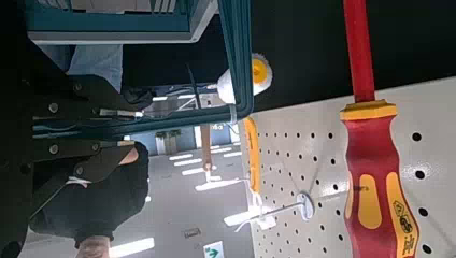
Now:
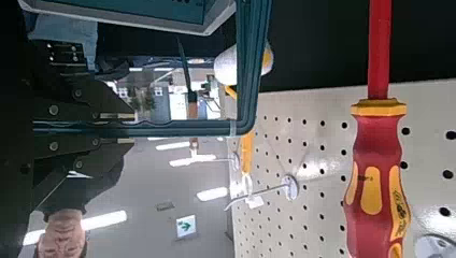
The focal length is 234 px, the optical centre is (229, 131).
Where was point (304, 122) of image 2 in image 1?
[313, 135]
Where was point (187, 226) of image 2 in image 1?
[215, 253]
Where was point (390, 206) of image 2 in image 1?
[392, 219]
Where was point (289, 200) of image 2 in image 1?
[306, 220]
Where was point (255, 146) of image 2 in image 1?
[268, 164]
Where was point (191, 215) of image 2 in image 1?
[219, 241]
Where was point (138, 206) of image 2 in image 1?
[165, 233]
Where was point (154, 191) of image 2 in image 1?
[180, 217]
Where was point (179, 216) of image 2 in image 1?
[206, 243]
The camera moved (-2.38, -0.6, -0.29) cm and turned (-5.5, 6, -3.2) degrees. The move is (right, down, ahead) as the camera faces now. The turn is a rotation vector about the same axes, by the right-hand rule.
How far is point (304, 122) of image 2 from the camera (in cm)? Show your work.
Match in image 1: (313, 135)
Lens distortion: small
Corrected for the turn = (313, 135) rotated by (5.5, -6, 3.2) degrees = (287, 117)
Parallax in x = 287 - 304 = -17 px
Pixels from centre = 287 - 229 = 58 px
Depth = (focal length * move right - pixels from centre * move ahead) / parallax = (234 * (-2.38) - 58 * (-0.29)) / (-17) = (-556.92 - (-16.82)) / (-17) = -540.1 / (-17) = 31.8 cm
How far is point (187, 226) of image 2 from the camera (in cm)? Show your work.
Match in image 1: (215, 253)
Lens distortion: small
Corrected for the turn = (215, 253) rotated by (5.5, -6, 3.2) degrees = (185, 225)
Parallax in x = 185 - 187 = -2 px, too small to triangulate
Depth by eye: about 327.7 cm
